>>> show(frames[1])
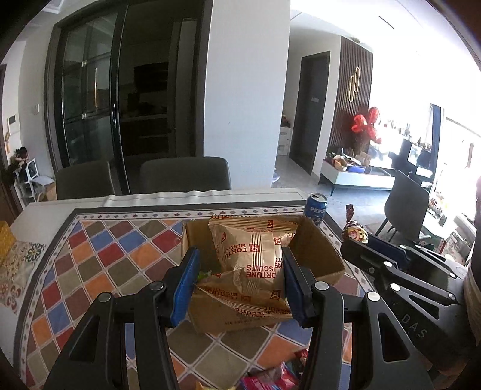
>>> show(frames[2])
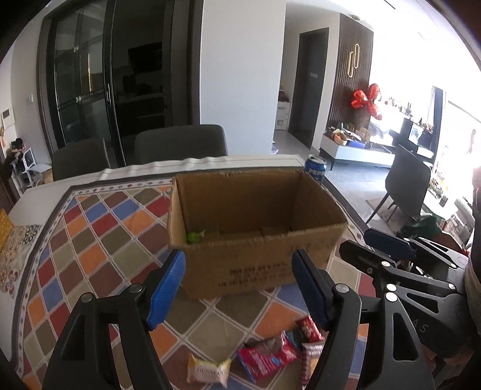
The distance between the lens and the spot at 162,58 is 104cm.
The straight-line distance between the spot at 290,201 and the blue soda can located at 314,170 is 16cm.
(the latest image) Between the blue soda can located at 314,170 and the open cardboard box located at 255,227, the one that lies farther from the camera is the blue soda can.
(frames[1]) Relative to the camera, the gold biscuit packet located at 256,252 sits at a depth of 10cm.
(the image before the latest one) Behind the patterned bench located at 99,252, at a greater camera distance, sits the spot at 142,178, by 26cm.
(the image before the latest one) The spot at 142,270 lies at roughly 36cm from the camera.
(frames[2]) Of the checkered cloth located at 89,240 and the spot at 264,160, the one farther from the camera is the spot at 264,160.
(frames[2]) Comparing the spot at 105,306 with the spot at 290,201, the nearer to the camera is the spot at 105,306.
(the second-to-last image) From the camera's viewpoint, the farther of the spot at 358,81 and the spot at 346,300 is the spot at 358,81.
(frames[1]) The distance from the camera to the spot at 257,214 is 59cm.
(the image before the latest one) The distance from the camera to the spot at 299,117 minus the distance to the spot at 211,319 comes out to 285cm.
